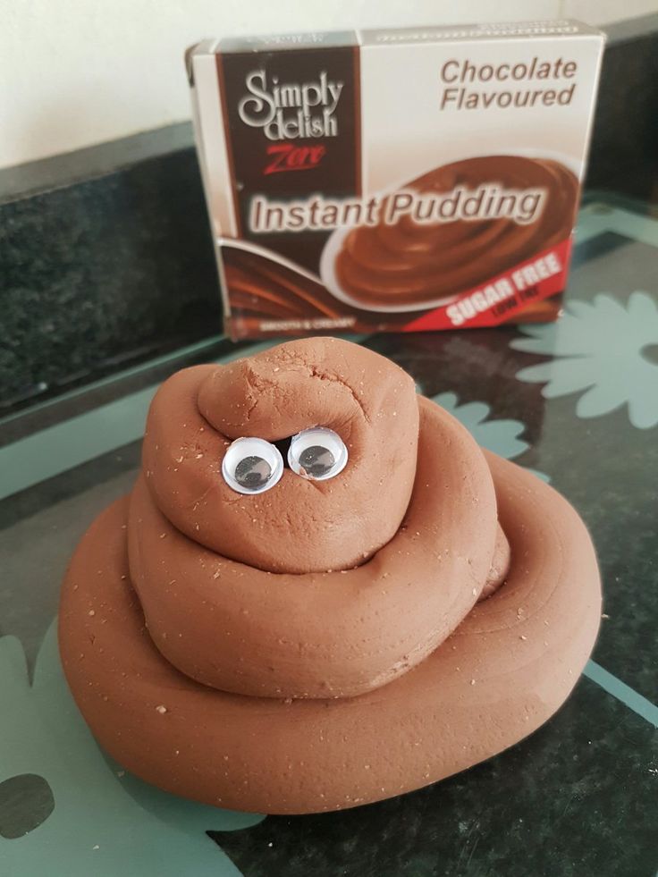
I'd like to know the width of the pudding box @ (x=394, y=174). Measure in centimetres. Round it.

11 centimetres

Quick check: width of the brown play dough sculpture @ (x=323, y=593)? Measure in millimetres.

107 millimetres

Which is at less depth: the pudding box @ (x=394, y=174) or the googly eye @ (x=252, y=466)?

The googly eye

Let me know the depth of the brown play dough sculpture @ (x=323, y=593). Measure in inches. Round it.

9 inches

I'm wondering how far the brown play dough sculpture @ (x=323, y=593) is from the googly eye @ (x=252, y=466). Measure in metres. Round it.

0.03 metres

